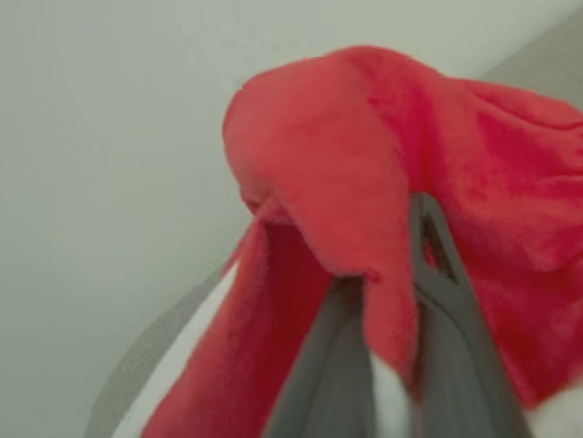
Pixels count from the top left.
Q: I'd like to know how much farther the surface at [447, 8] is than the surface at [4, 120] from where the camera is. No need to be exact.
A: It's 11 centimeters deeper.
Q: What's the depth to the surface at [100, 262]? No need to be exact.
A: Maybe 36 centimeters.
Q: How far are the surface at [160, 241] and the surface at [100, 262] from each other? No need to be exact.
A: Best guess: 4 centimeters.
